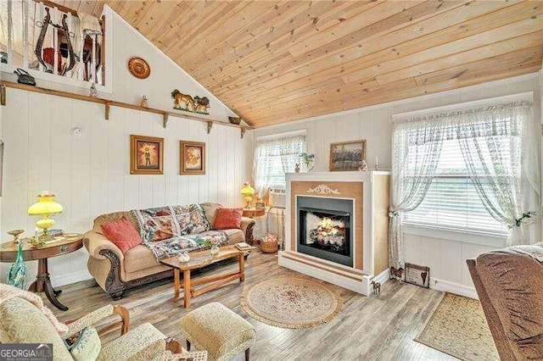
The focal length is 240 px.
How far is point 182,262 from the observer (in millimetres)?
2807

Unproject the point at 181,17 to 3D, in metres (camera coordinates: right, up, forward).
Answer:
(-1.25, 2.25, 3.32)

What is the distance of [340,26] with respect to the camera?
2.64 m

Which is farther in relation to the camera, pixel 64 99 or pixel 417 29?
pixel 64 99

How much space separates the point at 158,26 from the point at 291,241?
3958 mm

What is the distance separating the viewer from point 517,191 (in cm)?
252

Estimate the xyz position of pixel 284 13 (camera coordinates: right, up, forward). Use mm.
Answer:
(149, 1893, 2732)

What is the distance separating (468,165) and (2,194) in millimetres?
5504

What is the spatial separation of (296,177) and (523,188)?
2635 millimetres

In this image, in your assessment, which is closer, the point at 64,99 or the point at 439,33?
the point at 439,33

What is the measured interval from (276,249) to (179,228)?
1817 millimetres

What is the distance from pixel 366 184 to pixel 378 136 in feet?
3.12

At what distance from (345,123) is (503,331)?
318 cm

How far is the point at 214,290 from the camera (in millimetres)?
3072

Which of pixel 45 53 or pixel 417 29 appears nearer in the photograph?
pixel 417 29

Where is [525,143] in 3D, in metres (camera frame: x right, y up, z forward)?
(2.62, 0.38, 2.48)

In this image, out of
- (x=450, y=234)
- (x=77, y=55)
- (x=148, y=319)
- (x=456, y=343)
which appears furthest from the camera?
(x=77, y=55)

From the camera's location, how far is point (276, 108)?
14.8 feet

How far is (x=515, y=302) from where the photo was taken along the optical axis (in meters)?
1.25

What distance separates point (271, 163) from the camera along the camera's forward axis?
512 centimetres

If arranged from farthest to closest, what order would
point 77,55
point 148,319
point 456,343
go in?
point 77,55
point 148,319
point 456,343

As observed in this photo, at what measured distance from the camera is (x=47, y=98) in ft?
10.4

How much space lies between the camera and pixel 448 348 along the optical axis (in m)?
2.01
